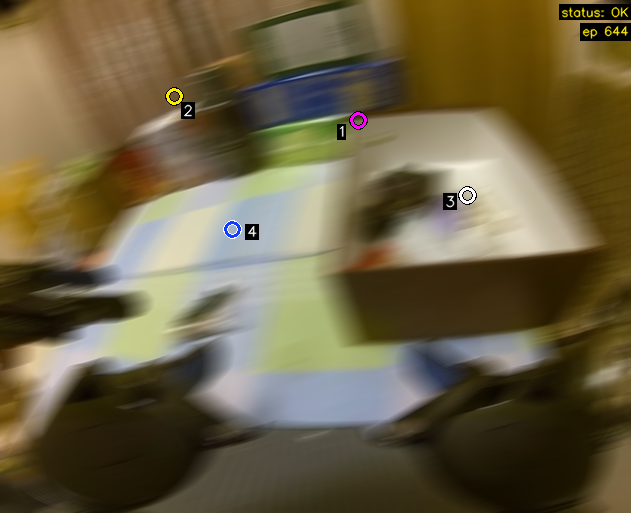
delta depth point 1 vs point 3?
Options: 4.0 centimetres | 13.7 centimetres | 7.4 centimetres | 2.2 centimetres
7.4 centimetres
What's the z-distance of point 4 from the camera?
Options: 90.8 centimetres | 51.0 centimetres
51.0 centimetres
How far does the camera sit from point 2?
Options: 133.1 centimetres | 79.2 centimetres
133.1 centimetres
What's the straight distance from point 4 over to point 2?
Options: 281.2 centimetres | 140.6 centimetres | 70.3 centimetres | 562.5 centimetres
140.6 centimetres
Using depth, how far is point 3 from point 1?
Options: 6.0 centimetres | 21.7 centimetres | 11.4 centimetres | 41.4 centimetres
21.7 centimetres
